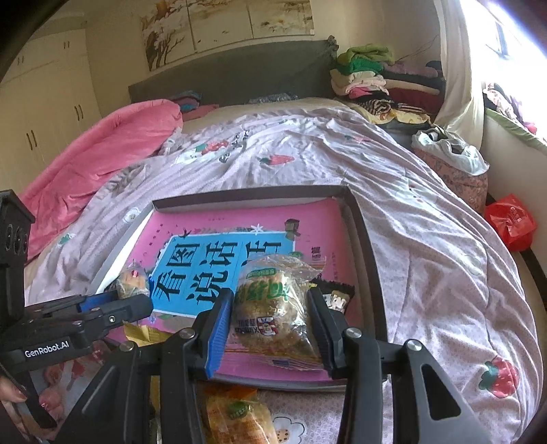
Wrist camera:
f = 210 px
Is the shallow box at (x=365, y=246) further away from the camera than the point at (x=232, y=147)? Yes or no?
no
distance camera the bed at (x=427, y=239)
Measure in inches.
7.5 in
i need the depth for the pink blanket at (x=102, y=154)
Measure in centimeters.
52.1 cm
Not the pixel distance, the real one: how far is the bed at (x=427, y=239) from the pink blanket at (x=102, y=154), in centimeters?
89.9 cm
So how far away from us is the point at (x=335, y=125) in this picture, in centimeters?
58.4 cm
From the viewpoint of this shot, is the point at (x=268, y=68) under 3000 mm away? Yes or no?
yes
